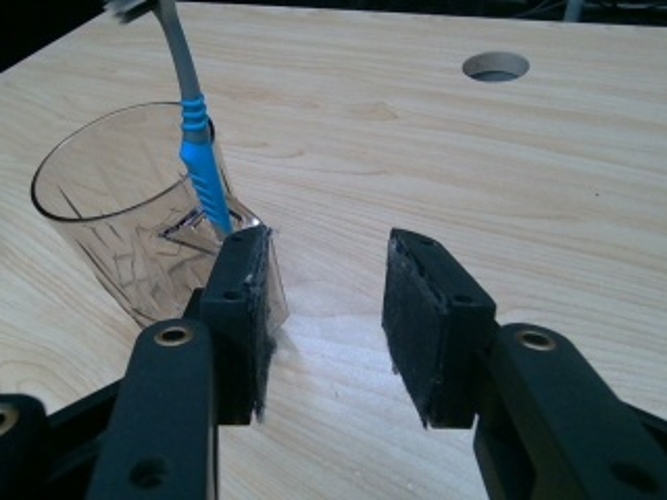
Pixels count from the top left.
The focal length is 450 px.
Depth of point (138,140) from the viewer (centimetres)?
about 21 centimetres
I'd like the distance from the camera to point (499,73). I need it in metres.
about 0.40 metres
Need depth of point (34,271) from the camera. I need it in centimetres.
about 28 centimetres
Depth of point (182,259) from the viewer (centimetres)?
about 18 centimetres
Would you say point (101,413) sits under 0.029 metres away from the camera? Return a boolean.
false
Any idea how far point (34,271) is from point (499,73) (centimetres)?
about 39 centimetres
